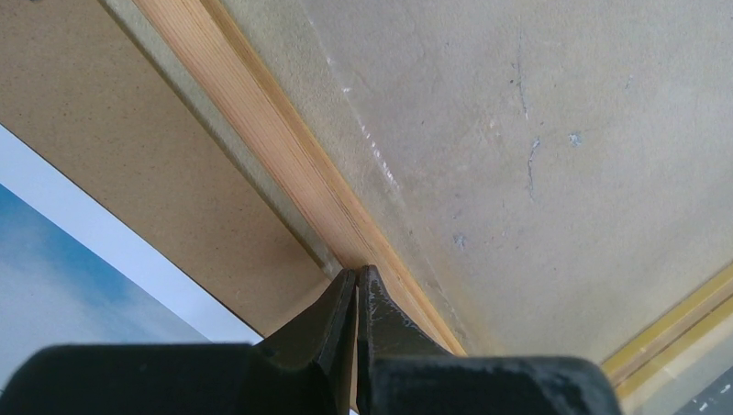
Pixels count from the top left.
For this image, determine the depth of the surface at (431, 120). 16 centimetres
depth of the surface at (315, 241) 16 centimetres
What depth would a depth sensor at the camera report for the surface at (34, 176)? 13 centimetres
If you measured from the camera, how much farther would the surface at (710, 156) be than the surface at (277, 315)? 4 centimetres
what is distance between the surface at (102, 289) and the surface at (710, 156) 29 centimetres
